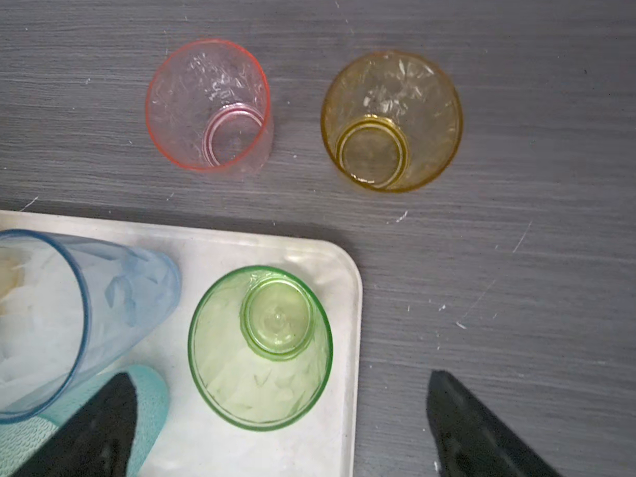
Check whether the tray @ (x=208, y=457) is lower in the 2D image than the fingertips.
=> yes
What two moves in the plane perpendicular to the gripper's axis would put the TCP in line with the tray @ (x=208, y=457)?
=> left 67 mm; down 219 mm
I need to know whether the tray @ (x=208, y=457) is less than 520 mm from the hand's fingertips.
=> yes
